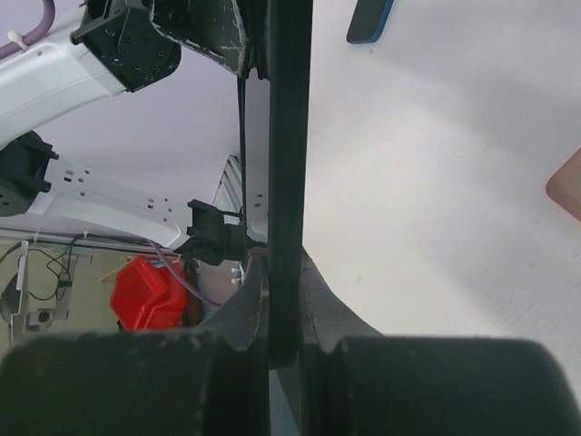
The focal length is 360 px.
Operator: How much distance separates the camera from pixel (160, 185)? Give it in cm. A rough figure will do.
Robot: About 84cm.
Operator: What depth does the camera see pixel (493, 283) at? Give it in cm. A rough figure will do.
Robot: It's roughly 27cm from the lens.
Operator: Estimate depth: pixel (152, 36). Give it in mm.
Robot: 261mm.
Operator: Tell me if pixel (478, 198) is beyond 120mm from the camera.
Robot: Yes
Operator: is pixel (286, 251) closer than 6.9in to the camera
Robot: Yes
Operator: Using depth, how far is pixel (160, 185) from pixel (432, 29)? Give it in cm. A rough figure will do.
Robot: Approximately 67cm.
